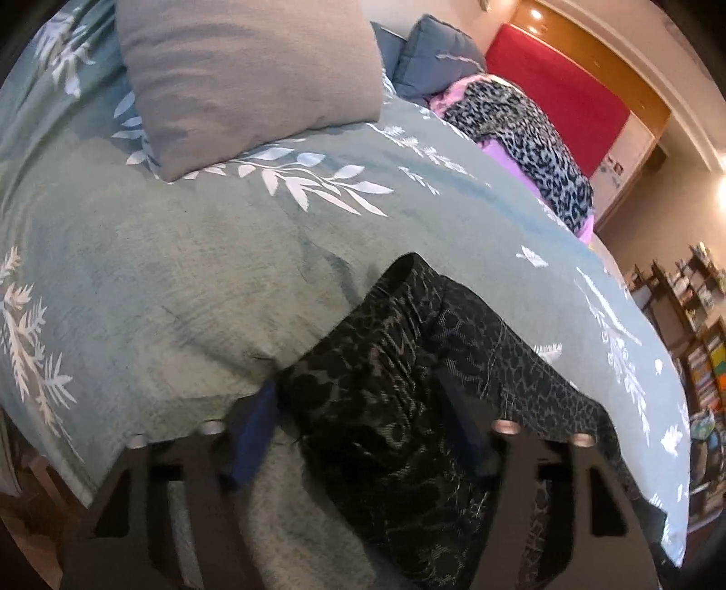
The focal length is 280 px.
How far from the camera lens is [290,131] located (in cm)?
28.1

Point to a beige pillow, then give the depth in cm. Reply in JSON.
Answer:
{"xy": [245, 77], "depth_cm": 19.5}

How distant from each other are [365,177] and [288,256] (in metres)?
0.169

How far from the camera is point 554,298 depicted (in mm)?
338

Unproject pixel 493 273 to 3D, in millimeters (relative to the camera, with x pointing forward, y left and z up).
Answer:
(297, -155, 31)

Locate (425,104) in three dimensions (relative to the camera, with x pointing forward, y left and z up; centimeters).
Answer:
(100.4, -29.7, 87.6)

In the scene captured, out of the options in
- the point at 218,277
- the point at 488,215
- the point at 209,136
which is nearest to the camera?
the point at 218,277

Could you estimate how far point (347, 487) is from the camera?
0.323 ft

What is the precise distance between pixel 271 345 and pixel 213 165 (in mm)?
200

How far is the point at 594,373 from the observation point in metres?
0.279

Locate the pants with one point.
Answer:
(409,363)

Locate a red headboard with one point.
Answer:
[567,95]

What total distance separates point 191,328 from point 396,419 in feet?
0.336

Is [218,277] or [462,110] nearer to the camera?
[218,277]

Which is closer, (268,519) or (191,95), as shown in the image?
(268,519)

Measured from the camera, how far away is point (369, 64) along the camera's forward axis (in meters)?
0.337

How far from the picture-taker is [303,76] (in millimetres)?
246

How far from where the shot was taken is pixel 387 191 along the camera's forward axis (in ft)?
0.977

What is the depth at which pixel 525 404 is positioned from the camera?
170 mm

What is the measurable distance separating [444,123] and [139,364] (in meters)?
0.712
